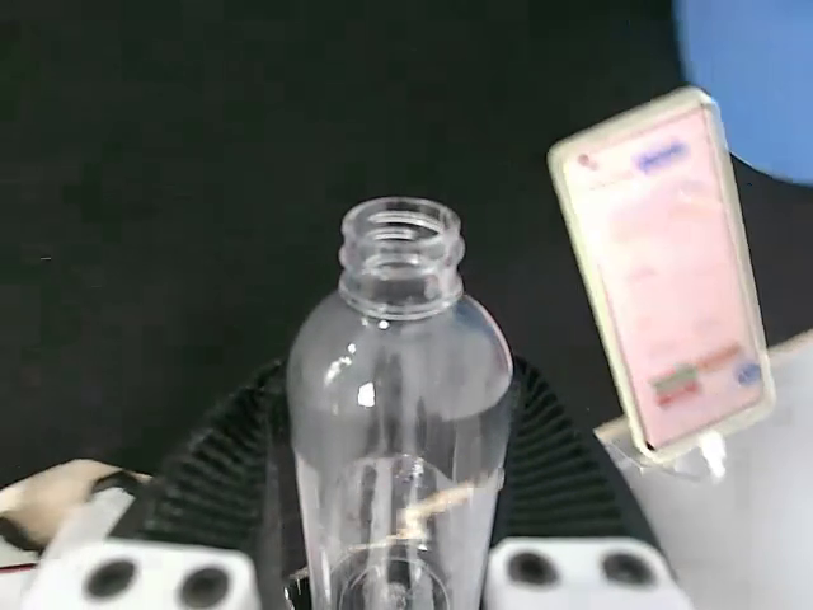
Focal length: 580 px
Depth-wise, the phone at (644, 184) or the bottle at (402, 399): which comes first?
The bottle, it seems.
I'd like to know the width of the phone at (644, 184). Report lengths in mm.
I'd put it at 79 mm.
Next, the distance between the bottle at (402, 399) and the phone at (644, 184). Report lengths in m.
approx 0.195 m
